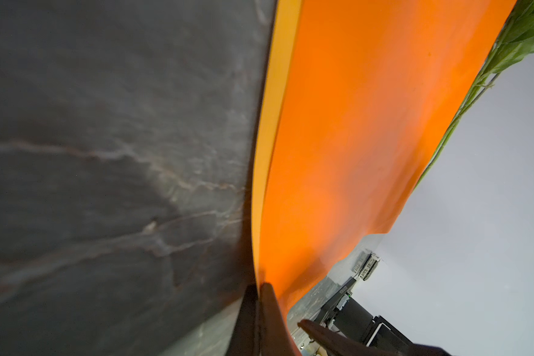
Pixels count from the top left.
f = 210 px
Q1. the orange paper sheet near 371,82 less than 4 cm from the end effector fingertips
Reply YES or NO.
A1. NO.

